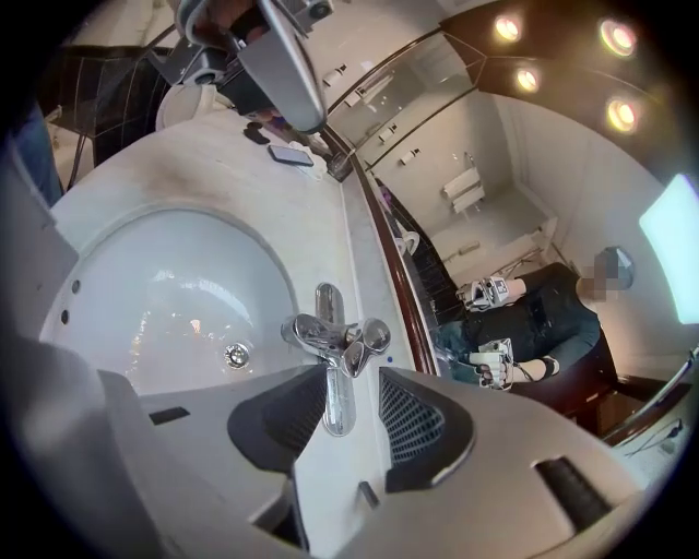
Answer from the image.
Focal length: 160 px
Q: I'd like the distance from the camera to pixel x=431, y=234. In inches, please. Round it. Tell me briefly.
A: Pixel x=431, y=234 lies at roughly 71 inches from the camera.
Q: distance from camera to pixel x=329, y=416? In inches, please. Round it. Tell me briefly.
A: Looking through the camera, pixel x=329, y=416 is about 8 inches away.
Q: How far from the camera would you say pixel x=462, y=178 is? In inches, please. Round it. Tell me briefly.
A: Measured from the camera, pixel x=462, y=178 is 46 inches away.
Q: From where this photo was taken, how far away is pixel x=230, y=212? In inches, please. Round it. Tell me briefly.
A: The z-distance from the camera to pixel x=230, y=212 is 10 inches.
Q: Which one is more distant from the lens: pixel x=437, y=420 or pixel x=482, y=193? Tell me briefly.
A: In this photo, of pixel x=437, y=420 and pixel x=482, y=193, the more distant one is pixel x=482, y=193.
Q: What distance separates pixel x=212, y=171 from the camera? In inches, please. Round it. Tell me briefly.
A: Looking through the camera, pixel x=212, y=171 is about 10 inches away.
